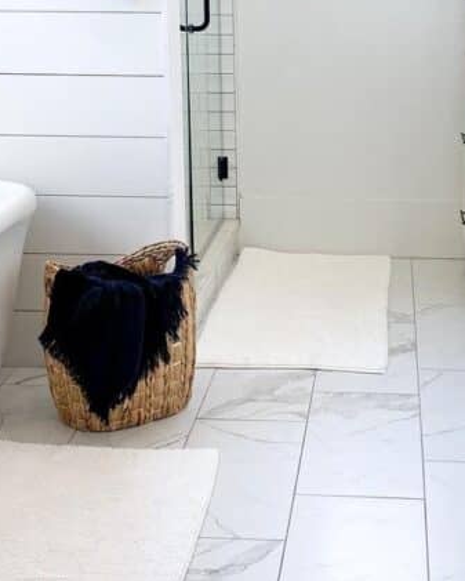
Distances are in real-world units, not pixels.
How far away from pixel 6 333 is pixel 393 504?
1168mm

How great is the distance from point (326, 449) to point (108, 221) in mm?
949

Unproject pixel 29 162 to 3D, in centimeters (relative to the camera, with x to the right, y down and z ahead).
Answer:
(-60, -38, 327)

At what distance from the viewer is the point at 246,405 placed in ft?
10.5

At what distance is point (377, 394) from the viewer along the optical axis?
3.24m

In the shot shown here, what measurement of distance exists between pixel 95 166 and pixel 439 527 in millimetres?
1437

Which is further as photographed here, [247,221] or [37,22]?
[247,221]

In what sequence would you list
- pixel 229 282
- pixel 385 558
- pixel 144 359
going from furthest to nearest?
pixel 229 282 > pixel 144 359 > pixel 385 558

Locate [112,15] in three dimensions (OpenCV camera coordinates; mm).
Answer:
(-345, -784, 3098)

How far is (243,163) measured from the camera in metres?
4.39

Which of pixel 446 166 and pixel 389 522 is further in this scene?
pixel 446 166

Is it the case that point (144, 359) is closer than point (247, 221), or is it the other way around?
point (144, 359)

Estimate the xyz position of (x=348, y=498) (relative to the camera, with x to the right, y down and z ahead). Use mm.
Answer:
(278, 489, 2692)

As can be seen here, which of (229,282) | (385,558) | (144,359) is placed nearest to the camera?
(385,558)

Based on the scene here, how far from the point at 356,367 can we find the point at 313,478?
0.68 meters

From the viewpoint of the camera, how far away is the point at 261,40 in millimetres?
4209

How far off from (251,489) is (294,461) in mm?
171

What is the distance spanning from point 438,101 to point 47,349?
1972mm

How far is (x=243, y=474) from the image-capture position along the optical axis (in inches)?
111

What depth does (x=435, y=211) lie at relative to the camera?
4344 mm

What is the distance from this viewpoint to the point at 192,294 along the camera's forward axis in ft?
10.1

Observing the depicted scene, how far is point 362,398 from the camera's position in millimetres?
3224

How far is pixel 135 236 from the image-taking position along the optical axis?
3315 mm
